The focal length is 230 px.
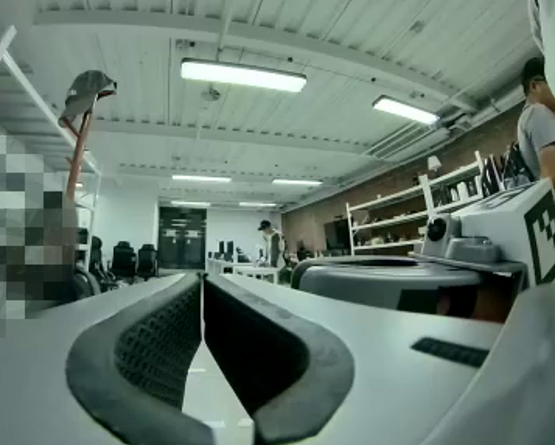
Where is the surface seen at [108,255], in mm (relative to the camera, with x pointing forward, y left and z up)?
(4003, 3303, -860)

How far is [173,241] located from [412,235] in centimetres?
470.4

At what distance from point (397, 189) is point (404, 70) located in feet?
9.25

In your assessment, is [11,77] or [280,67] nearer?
[11,77]

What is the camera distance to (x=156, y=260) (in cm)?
451.2

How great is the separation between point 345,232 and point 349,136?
89.92 inches

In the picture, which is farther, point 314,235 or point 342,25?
point 314,235

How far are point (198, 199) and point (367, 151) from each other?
3.52 meters

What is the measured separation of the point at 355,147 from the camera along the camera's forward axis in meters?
4.44

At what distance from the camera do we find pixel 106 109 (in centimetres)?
230.8

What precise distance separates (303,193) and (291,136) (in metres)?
1.94

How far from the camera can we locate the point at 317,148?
4107 mm

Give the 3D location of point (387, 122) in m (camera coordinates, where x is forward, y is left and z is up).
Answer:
(3.664, -1.875, 1.508)

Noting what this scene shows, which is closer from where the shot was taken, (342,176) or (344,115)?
(344,115)

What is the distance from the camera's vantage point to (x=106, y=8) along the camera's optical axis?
1.00m

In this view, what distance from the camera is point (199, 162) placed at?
4.27 metres

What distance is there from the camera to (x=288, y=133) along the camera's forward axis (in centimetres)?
370.2

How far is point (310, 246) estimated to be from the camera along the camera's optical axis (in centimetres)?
582.7

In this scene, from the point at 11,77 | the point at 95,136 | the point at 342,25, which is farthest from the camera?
the point at 95,136

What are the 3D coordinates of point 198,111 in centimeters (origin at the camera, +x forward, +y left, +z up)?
(275.2, 100.4, 147.1)

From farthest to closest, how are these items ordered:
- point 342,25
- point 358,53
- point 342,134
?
point 342,134 → point 358,53 → point 342,25

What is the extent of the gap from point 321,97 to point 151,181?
3.63m

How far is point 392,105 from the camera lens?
254.2cm
